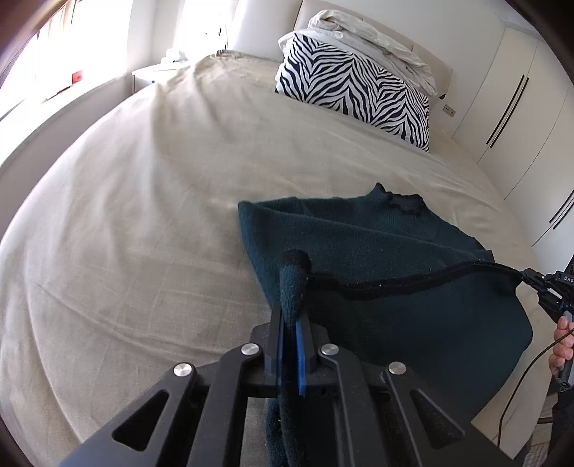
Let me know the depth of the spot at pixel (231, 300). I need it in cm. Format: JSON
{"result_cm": 16.6}
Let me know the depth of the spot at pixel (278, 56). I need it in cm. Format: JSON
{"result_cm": 106.8}
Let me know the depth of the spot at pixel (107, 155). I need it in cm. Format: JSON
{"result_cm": 22.7}
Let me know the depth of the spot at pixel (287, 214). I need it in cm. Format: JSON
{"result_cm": 21.5}
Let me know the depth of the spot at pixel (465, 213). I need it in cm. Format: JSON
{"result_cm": 40.2}
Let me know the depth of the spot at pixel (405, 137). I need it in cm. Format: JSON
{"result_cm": 61.3}
